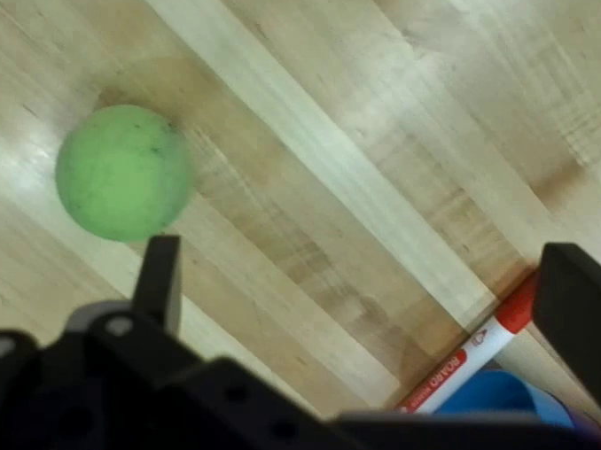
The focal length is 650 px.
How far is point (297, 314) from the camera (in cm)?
38.7
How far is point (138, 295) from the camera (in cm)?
12.7
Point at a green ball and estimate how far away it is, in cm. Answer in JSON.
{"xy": [122, 173], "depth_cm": 28.2}
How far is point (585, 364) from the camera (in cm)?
13.9
